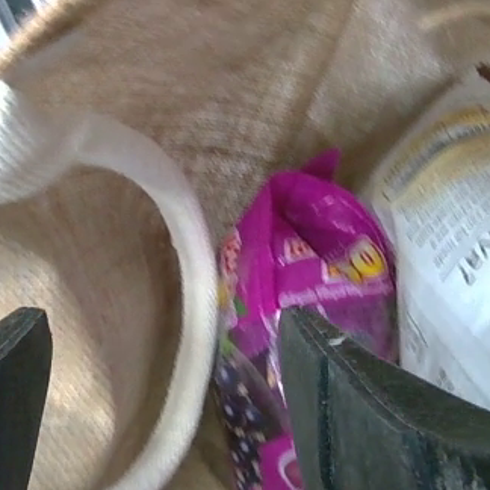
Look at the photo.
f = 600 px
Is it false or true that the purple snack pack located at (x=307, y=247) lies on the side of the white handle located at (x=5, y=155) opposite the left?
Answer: true
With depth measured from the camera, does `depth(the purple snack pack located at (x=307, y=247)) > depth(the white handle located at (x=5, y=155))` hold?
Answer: yes
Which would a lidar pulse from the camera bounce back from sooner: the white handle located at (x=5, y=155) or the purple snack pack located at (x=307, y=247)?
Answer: the white handle
